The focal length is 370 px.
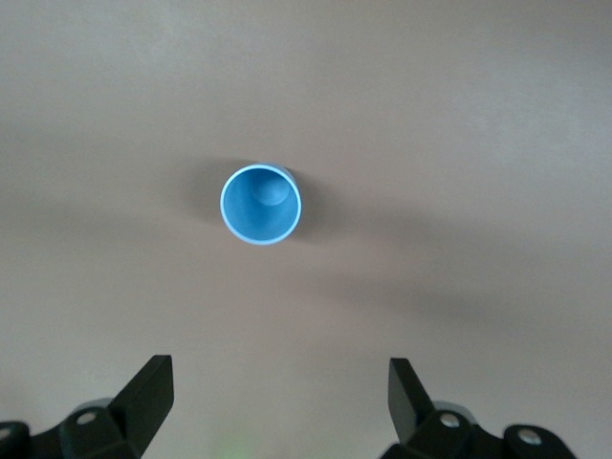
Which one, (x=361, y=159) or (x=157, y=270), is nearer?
(x=361, y=159)

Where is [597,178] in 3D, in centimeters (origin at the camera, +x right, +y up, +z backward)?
(36.0, 6.6, -45.7)

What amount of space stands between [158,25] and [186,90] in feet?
0.24

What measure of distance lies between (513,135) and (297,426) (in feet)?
1.68

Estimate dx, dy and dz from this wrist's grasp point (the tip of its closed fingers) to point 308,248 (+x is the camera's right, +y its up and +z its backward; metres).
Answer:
(0.011, 0.037, -0.319)

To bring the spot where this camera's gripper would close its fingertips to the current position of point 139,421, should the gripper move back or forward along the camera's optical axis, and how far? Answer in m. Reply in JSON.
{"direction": "back", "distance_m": 0.044}

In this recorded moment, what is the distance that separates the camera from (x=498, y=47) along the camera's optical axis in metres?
0.41

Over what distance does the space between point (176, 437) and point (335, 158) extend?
49.5cm

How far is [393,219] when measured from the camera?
1.545 ft

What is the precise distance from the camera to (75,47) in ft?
1.34

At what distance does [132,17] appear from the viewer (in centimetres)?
39.9

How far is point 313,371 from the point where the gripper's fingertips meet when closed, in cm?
40.4

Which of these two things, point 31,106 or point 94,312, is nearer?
point 31,106

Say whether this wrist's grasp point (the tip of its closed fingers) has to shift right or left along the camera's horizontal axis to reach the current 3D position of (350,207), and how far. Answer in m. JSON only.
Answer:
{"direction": "right", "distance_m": 0.064}

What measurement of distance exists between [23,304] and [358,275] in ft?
1.51

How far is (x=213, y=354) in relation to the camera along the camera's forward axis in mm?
530

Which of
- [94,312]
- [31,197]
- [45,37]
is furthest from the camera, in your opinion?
[94,312]

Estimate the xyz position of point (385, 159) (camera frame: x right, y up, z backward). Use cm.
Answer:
(9.4, 8.7, -44.8)

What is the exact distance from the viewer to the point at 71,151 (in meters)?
0.44

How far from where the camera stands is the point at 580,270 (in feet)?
1.62

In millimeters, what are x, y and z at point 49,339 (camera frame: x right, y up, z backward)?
(-369, -155, -521)

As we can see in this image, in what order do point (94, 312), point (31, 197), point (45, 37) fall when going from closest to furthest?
point (45, 37), point (31, 197), point (94, 312)

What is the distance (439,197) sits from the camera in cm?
46.2

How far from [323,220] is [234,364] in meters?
0.25

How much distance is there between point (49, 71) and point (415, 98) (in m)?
0.42

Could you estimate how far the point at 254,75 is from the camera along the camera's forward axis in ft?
1.37
